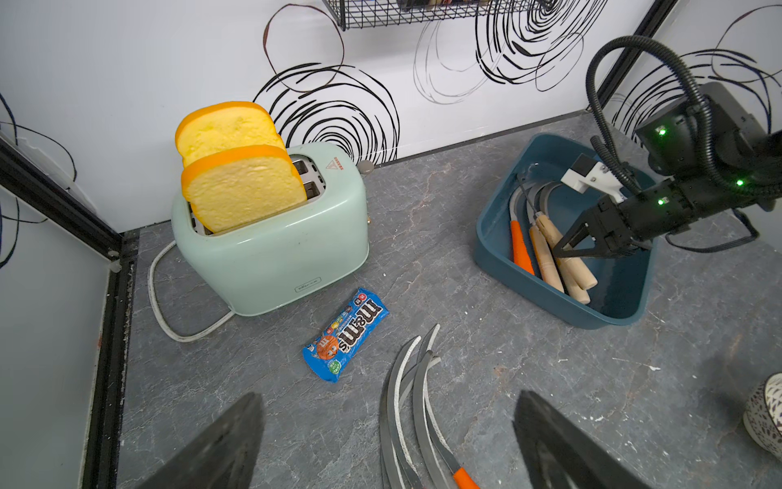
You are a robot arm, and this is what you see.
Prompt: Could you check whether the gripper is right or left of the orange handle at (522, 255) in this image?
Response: left

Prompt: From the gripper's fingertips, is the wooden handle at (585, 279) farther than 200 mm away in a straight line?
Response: yes

